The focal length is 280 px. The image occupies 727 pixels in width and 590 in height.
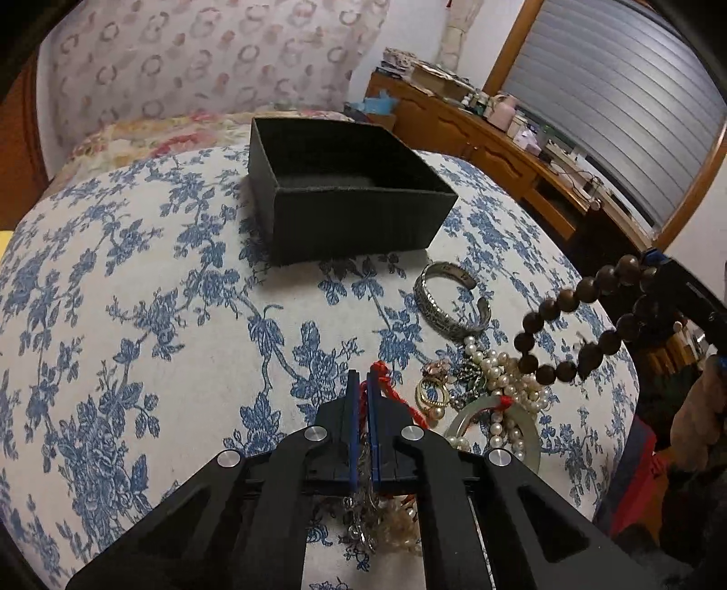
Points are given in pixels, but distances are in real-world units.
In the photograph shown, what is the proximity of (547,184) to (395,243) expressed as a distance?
131.3 centimetres

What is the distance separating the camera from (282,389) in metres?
0.128

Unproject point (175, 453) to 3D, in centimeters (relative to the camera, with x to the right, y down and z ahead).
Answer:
(-8.5, 6.6, 9.3)

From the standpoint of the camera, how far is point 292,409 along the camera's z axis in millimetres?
124

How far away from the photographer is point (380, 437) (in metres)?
0.080

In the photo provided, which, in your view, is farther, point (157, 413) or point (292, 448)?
point (157, 413)

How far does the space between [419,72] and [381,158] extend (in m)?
1.782

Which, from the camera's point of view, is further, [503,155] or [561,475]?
[503,155]

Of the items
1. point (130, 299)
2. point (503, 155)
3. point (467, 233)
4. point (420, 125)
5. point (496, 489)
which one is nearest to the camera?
point (496, 489)

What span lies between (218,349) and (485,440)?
158 mm

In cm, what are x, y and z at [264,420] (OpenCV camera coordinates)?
(-4.6, 5.2, 11.7)

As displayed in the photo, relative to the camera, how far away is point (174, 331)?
12.6 cm

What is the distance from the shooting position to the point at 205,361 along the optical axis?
0.123 meters

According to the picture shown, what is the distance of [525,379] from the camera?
16.0 cm

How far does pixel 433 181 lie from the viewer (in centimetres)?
19.7

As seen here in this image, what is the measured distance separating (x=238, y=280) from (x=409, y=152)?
175 millimetres

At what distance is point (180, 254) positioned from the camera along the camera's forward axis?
15.4cm

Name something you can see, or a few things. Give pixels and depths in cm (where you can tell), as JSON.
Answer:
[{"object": "floral bedspread", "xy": [136, 295], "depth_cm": 12.8}, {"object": "wooden bead bracelet", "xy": [586, 318]}, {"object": "red cord", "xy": [381, 371]}]
